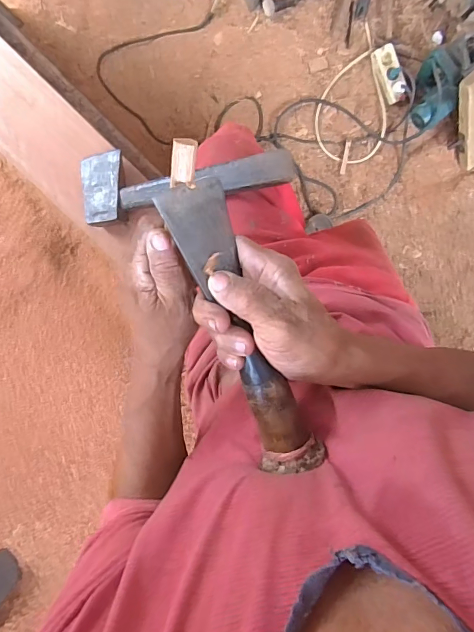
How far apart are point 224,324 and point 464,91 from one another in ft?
3.69

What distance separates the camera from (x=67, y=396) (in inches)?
29.52

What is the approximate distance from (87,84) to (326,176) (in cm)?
77.9

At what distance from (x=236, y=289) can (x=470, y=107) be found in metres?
1.14

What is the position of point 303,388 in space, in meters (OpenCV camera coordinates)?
(0.061, 0.066, 0.375)

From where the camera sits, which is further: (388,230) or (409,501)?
(388,230)

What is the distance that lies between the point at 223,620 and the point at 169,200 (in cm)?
25.0

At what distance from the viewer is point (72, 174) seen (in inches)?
25.54

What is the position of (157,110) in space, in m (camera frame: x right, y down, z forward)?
(-0.239, -0.620, 1.214)

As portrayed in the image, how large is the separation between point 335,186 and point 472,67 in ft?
1.47

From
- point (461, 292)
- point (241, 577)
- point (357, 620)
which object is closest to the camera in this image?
point (357, 620)

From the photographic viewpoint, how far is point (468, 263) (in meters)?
1.34

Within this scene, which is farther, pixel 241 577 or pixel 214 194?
pixel 214 194

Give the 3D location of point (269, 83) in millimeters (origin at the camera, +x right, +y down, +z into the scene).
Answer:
(99, -714, 1229)

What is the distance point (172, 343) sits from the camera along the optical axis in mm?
331

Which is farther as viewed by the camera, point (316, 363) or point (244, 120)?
point (244, 120)

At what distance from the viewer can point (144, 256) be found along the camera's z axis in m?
0.31

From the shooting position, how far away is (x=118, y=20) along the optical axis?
1192 mm

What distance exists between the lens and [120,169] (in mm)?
613

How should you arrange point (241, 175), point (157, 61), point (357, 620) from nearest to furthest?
1. point (357, 620)
2. point (241, 175)
3. point (157, 61)

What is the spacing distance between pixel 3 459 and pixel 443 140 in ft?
4.58

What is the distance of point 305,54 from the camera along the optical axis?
1199 mm

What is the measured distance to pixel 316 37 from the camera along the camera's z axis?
118.7 cm
